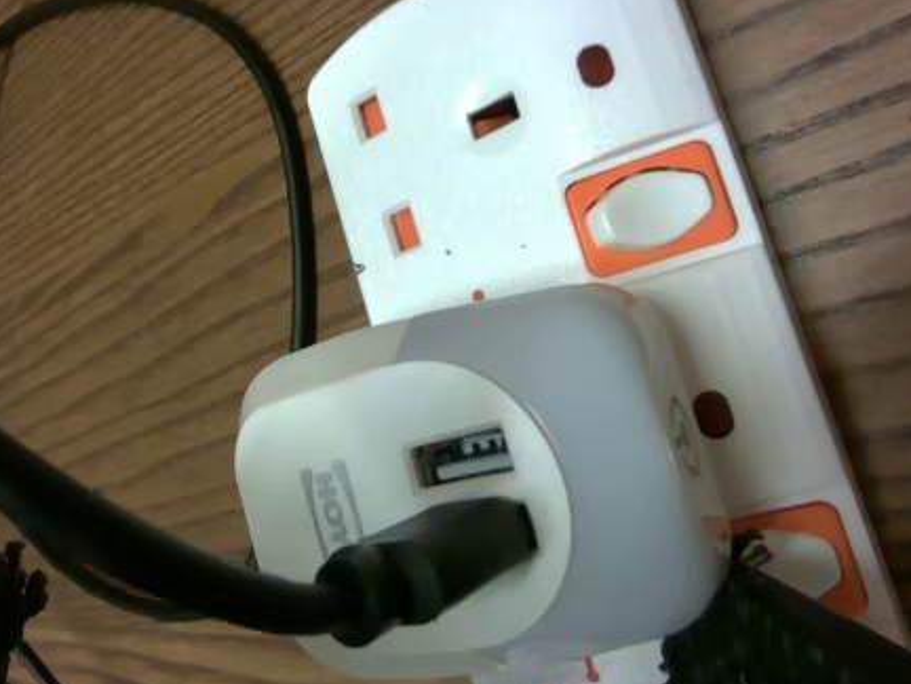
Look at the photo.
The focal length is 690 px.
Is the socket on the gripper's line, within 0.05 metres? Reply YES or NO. NO
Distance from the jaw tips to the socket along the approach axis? About 0.043 metres
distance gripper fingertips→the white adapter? About 0.041 metres
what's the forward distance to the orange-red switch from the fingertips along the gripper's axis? About 0.028 metres
